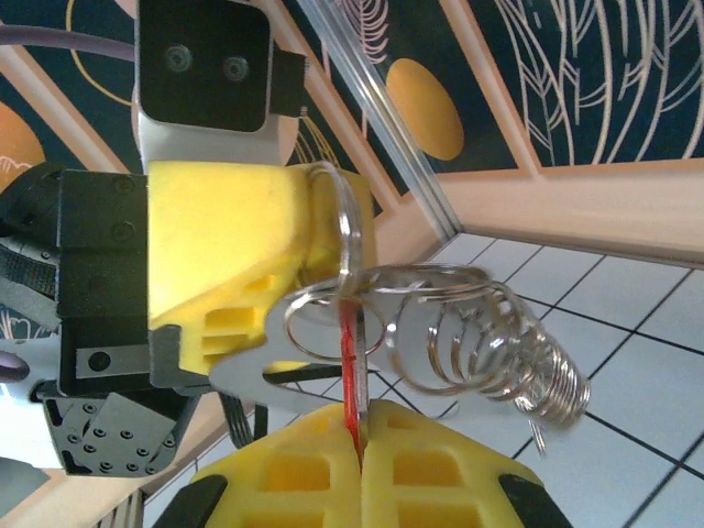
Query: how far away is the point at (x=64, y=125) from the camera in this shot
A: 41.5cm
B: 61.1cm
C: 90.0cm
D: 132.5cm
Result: B
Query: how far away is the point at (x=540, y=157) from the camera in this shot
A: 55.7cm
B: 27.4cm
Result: A
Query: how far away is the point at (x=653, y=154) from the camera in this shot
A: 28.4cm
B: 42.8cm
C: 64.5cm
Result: B
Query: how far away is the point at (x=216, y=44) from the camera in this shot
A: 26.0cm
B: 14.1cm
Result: B
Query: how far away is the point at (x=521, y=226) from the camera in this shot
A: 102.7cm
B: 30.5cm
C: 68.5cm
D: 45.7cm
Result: C
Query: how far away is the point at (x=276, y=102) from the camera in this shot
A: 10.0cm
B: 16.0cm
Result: B
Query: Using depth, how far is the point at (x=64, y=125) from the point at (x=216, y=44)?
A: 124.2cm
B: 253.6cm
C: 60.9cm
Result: C
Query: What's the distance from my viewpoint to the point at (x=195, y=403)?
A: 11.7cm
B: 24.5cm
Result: B
